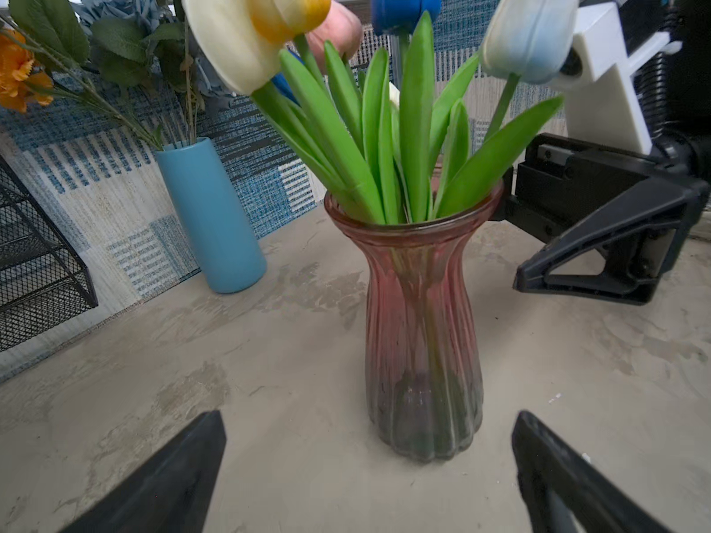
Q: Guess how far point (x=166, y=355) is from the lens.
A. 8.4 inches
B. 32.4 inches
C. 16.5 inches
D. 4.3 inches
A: C
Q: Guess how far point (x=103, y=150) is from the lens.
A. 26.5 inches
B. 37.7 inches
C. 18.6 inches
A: C
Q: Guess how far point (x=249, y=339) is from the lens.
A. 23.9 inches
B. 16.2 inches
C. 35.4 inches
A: B
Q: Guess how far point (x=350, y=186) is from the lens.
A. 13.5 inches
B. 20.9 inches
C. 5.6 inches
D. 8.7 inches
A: C
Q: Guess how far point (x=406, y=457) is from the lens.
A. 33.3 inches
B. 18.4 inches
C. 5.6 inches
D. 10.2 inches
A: D
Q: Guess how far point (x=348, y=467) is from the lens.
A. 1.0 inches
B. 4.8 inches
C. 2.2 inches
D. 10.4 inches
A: D
